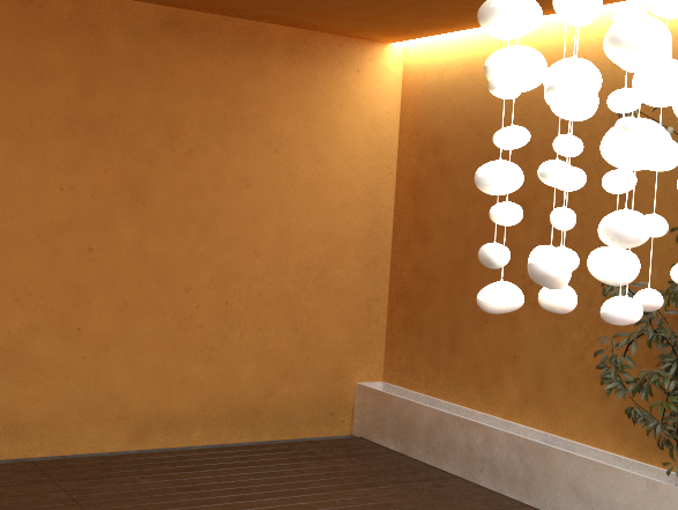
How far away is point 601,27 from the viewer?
6179mm

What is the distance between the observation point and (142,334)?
6.90m

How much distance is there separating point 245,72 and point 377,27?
98 centimetres

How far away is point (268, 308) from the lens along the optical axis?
7403 millimetres

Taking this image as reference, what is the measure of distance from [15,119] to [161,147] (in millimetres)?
987

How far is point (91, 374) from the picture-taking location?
6.73 m

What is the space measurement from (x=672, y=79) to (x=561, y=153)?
0.33 meters

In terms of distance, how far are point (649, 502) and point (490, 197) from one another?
2.35 m

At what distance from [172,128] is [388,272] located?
2.09 m

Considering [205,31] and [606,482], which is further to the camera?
[205,31]

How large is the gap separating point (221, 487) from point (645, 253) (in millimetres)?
2822

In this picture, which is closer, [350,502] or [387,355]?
[350,502]

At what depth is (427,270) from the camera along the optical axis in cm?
755

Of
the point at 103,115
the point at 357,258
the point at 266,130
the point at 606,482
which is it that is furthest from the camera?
the point at 357,258

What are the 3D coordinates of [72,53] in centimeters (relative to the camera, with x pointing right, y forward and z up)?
(-171, 650, 129)

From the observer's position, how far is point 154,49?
6.79m

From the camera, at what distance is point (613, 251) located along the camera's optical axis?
8.27 feet

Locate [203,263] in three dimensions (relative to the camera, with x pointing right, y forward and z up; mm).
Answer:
(-941, 7102, -56)

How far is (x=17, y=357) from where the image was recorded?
646cm

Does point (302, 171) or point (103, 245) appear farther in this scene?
point (302, 171)

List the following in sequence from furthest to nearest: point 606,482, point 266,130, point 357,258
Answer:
point 357,258, point 266,130, point 606,482

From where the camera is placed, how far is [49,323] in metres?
6.55

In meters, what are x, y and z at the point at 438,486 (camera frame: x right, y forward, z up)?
(0.62, 6.52, -1.45)
